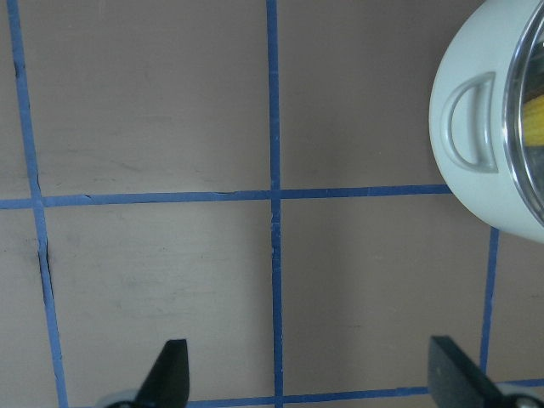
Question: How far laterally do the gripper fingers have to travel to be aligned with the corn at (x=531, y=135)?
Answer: right: 204 mm

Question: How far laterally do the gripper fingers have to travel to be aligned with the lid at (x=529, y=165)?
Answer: right: 171 mm

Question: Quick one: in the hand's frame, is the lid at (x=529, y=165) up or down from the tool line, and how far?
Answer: up: 73 mm

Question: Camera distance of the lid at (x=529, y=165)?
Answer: about 282 mm

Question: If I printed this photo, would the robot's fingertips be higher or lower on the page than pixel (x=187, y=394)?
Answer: higher

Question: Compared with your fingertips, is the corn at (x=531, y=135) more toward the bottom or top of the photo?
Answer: top

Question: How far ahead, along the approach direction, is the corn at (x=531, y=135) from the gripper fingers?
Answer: about 179 mm

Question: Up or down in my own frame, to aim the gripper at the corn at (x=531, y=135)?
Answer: up

